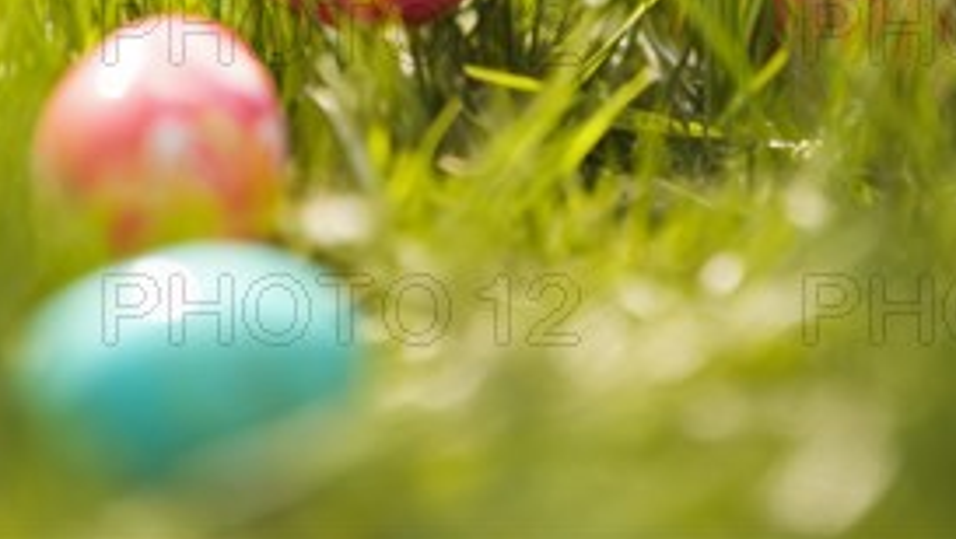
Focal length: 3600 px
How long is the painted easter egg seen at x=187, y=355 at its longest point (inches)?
2.1 in
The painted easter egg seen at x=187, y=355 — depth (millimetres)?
574 mm
